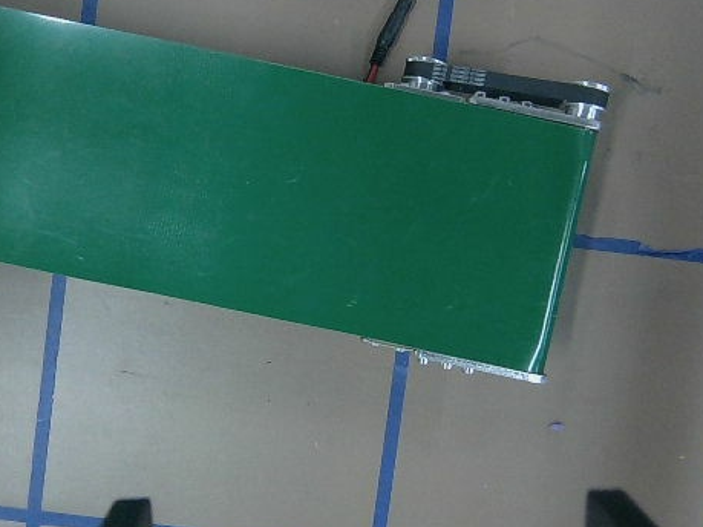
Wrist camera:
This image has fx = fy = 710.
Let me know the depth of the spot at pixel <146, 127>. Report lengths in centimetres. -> around 42 centimetres
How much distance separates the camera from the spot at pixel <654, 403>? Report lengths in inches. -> around 20 inches
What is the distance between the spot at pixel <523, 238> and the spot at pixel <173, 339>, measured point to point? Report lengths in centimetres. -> around 25 centimetres
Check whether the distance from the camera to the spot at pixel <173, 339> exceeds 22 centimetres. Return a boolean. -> true
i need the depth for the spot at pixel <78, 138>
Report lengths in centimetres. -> around 42 centimetres
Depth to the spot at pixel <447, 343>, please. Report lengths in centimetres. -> around 43 centimetres
